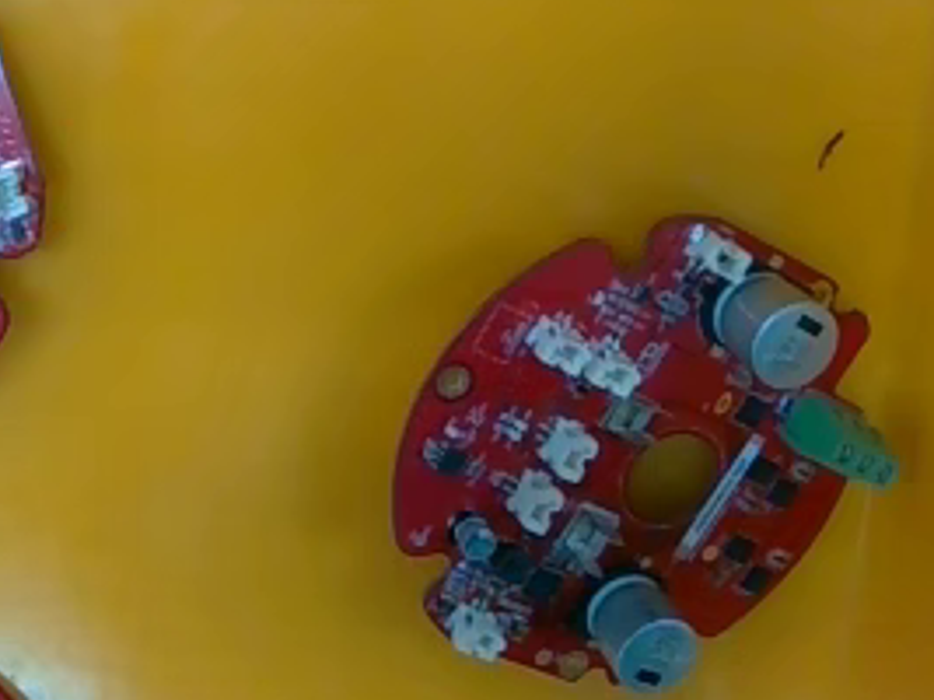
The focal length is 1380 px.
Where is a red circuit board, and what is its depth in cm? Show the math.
Location: (589, 344)
Endpoints: (392, 508), (785, 406)
Span in the image = √((785 − 392)² + (508 − 406)²) = 406 px
Real span ≈ 7.6 cm
Distance = focal length × real span / span in the image = 1380 × 7.6 / 406 = 25.8 cm
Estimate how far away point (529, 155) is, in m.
0.242
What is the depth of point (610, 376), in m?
0.236
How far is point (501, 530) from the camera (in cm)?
24.7
